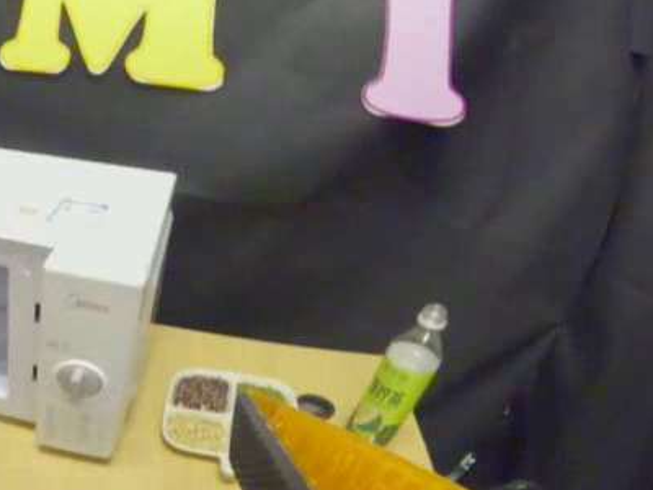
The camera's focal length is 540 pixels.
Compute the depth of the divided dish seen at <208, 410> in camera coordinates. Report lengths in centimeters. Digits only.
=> 57.2
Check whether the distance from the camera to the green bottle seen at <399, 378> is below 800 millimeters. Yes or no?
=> yes
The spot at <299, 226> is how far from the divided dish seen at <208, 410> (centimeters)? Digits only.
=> 40.3
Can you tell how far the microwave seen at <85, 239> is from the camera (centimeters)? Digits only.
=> 40.6
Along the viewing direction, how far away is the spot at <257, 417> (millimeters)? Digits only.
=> 141
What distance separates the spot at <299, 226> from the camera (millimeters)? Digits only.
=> 877
